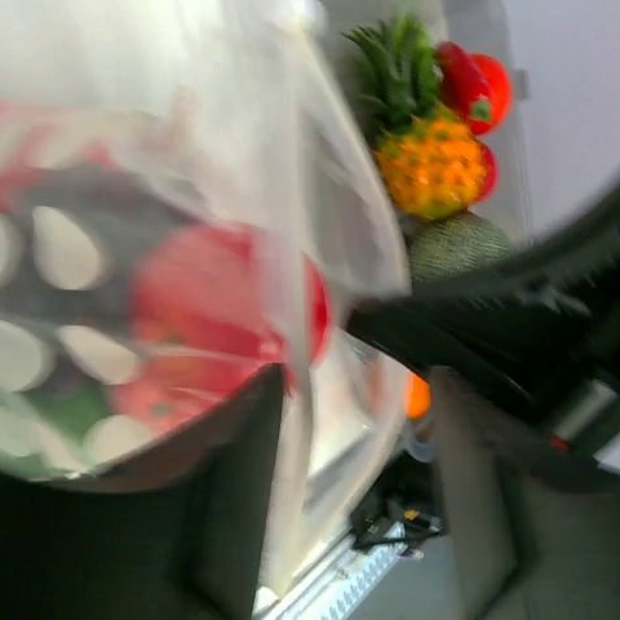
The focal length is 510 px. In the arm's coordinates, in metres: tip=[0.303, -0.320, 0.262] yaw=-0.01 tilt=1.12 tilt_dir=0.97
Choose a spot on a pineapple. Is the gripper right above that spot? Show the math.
Pineapple: pixel (429, 154)
Going straight down, the gripper lands at: (57, 337)
Offset right in the image ≈ 0.276 m
Offset up in the image ≈ 0.162 m
Image right, in the arm's axes = (cos(yaw), sin(yaw)) = (cos(-0.01), sin(-0.01)) = (1.000, -0.010)
Image up, in the arm's axes = (-sin(yaw), cos(yaw)) = (0.010, 1.000)
Move = offset right × image right + offset up × image up = 0.276 × (1.000, -0.010) + 0.162 × (0.010, 1.000) = (0.278, 0.159) m
New position = tip + move = (0.303, -0.320) + (0.278, 0.159) = (0.581, -0.161) m
Length of the move = √(0.278² + 0.159²) = 0.320 m
Lined up (within 0.02 m)? 0.320 ≥ 0.02, so no
